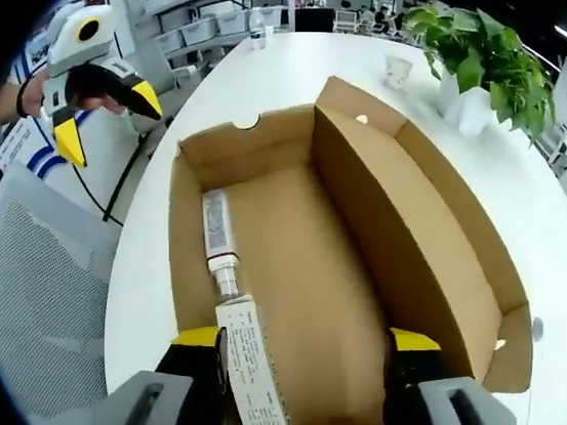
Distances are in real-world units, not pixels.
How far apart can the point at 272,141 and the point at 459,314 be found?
237 millimetres

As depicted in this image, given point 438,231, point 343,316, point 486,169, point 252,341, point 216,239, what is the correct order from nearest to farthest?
1. point 252,341
2. point 438,231
3. point 343,316
4. point 216,239
5. point 486,169

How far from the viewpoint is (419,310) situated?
0.121 meters

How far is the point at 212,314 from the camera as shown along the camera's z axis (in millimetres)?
154

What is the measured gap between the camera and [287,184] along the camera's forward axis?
0.264m

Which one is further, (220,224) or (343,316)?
(220,224)

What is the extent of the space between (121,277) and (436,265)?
32.7 centimetres

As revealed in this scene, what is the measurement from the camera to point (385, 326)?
164 mm

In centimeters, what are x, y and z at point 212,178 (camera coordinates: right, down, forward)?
(-8.5, -4.1, 24.9)

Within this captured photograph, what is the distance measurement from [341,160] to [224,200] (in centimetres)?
12.6

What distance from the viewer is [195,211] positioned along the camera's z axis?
0.203 meters

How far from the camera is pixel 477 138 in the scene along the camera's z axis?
335 mm

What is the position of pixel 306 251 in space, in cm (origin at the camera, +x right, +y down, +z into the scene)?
(2.2, 3.9, 21.4)

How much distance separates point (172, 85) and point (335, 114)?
174.5 centimetres

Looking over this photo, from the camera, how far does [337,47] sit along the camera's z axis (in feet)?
2.349

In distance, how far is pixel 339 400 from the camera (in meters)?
0.129

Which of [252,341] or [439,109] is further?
[439,109]

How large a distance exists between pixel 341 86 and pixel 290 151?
3.88 inches

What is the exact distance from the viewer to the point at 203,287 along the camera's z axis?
159 mm

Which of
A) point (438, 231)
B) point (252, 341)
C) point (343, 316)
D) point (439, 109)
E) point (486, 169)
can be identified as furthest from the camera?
point (439, 109)

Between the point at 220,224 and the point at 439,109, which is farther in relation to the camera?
the point at 439,109

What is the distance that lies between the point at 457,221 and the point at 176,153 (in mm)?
324

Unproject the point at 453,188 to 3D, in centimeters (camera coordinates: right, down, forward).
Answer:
(20.7, -3.4, 20.7)
